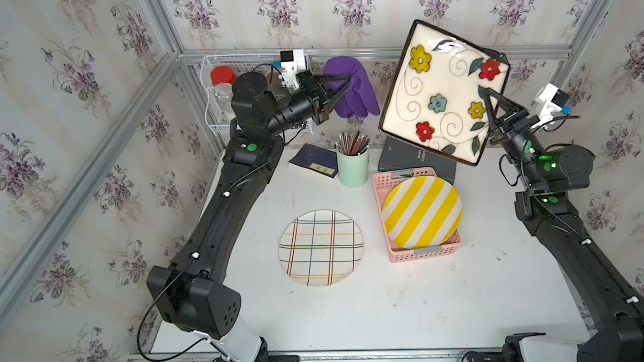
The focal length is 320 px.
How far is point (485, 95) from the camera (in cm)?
59.8
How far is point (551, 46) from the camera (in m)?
0.97
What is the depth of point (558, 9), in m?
0.90
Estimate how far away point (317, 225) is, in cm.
100.5
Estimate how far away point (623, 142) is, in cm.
82.2
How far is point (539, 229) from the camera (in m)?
0.55
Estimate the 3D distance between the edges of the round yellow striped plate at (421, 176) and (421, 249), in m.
0.24
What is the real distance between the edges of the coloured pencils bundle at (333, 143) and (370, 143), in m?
0.12
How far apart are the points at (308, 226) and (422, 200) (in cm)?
37.0
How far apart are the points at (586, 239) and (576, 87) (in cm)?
68.6
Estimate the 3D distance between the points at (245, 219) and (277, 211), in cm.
58.7
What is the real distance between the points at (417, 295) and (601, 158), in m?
0.65
